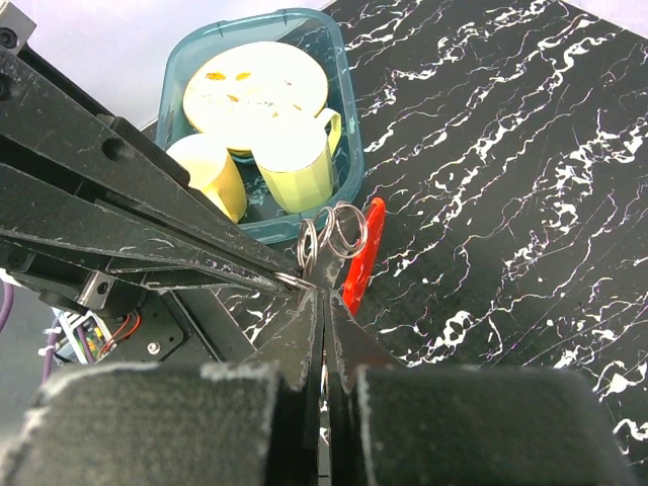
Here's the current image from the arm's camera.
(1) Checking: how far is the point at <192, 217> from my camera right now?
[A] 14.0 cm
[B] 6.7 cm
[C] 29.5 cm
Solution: A
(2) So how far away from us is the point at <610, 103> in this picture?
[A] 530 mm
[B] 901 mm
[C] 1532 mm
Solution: A
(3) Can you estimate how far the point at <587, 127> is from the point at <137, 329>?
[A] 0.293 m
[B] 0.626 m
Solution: B
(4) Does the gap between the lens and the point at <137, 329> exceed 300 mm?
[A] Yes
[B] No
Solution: A
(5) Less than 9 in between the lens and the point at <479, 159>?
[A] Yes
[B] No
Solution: B
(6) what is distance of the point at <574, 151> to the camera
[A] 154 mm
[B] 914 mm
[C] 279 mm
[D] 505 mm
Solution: D
